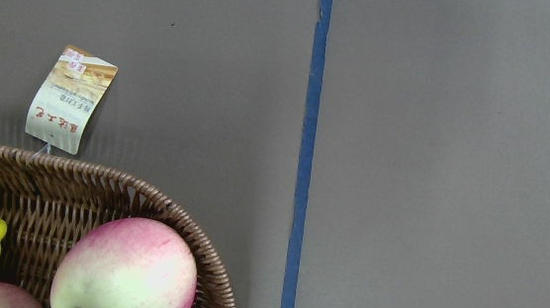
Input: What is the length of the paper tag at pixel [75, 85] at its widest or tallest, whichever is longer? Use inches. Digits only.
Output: 2.8
